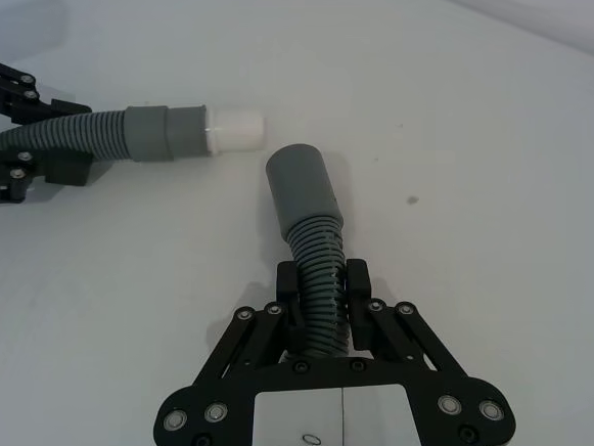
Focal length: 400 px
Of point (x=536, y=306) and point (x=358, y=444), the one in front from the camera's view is point (x=358, y=444).
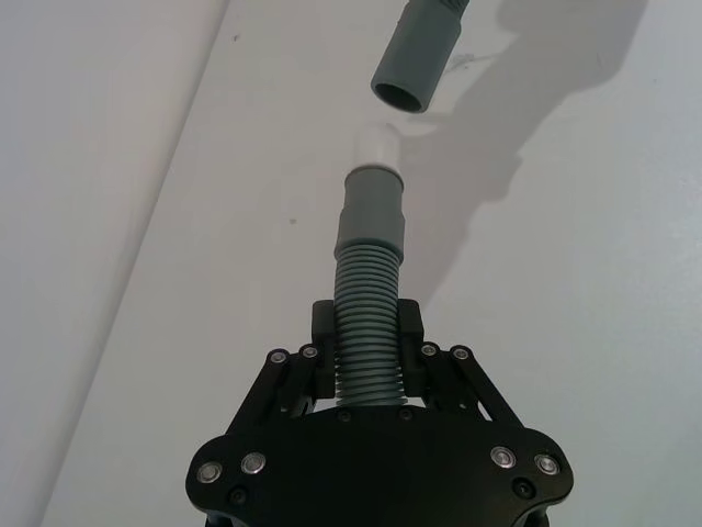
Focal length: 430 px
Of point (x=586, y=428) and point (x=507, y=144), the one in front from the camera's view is point (x=586, y=428).
